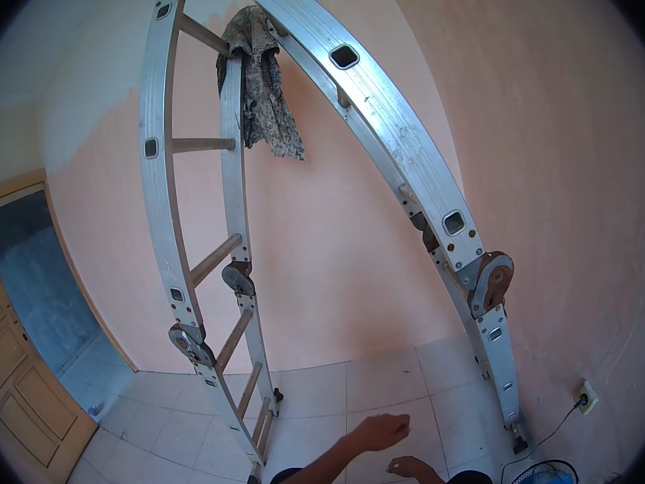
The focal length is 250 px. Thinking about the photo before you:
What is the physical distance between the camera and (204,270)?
0.489m

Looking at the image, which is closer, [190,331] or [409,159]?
[409,159]

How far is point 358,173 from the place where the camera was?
3.084ft

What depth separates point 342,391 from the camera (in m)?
1.079

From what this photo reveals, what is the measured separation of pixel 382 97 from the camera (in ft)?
0.878

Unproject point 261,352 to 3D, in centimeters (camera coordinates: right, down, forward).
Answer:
(-22.8, 41.3, 84.8)

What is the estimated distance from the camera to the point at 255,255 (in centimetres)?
104.9

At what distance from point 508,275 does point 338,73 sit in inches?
16.09

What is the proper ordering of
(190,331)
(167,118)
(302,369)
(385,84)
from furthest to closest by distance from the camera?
1. (302,369)
2. (190,331)
3. (167,118)
4. (385,84)

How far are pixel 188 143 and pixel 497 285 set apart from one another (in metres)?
0.605

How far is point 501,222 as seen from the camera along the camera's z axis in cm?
68.5

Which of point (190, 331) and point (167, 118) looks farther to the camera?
point (190, 331)

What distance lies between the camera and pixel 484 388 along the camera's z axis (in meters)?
0.793

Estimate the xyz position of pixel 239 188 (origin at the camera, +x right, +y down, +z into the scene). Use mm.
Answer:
(-223, -145, 631)

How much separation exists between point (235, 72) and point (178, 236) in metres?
0.467

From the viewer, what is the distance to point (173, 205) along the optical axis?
0.350 meters

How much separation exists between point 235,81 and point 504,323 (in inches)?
32.89

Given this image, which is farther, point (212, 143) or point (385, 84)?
point (212, 143)

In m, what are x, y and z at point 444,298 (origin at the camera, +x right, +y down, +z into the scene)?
(0.609, 0.281, 1.108)

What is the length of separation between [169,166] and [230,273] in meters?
0.461

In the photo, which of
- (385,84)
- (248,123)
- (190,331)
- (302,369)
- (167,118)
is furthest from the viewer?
(302,369)

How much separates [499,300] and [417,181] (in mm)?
269

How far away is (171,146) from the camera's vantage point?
1.066 ft
